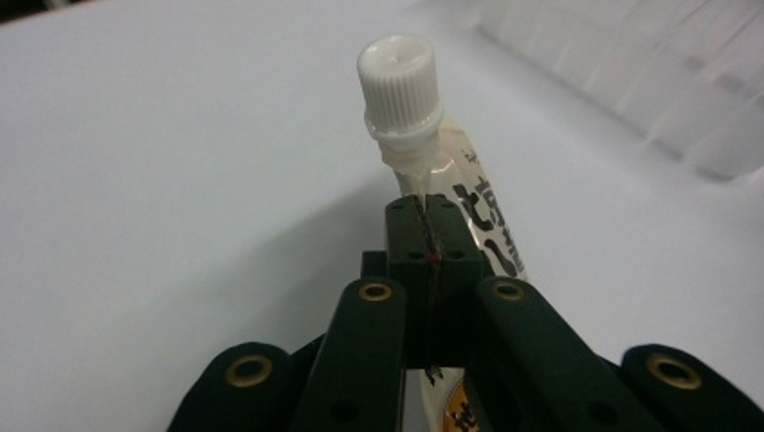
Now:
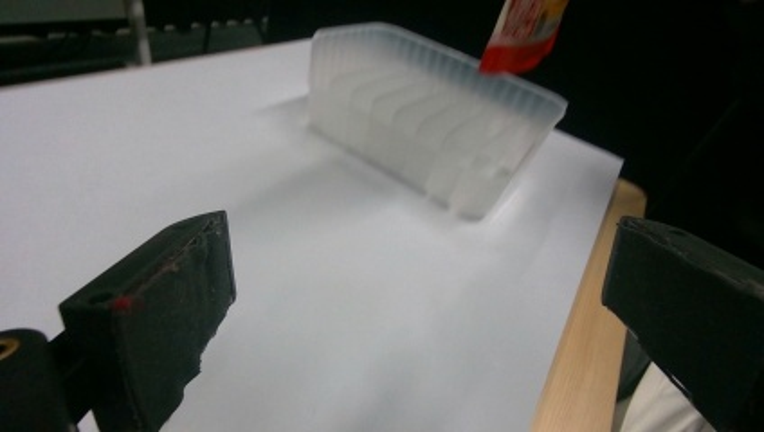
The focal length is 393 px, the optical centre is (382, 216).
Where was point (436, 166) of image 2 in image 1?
[685, 99]
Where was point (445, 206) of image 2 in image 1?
[678, 156]
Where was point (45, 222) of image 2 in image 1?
[188, 163]
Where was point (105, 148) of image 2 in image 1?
[241, 63]
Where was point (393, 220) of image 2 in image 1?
[602, 176]
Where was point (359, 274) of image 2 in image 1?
[562, 259]
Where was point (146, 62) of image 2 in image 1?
out of view
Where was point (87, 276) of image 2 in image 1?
[236, 239]
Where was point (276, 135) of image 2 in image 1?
[436, 43]
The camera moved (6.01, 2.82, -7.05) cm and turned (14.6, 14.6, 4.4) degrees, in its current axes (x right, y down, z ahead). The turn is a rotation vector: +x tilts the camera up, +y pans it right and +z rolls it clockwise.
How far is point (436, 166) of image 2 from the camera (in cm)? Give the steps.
Match in image 1: (685, 99)
Lens distortion: small
Without the rotation = (685, 99) rotated by (-14.6, -14.6, -4.4) degrees = (536, 196)
Disparity in x = 536 − 436 = 100 px
Pixels from centre = 536 − 382 = 154 px
Depth = (focal length × move right − pixels from centre × move ahead) / disparity = (393 × 6.01 − 154 × (-7.05)) / 100 = (2361.93 − (-1085.7)) / 100 = 3447.63 / 100 = 34.5 cm
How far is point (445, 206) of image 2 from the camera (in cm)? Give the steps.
Match in image 1: (678, 156)
Lens distortion: small
Without the rotation = (678, 156) rotated by (-14.6, -14.6, -4.4) degrees = (541, 243)
Disparity in x = 541 − 445 = 96 px
Pixels from centre = 541 − 382 = 159 px
Depth = (focal length × move right − pixels from centre × move ahead) / disparity = (393 × 6.01 − 159 × (-7.05)) / 96 = (2361.93 − (-1120.95)) / 96 = 3482.88 / 96 = 36.3 cm
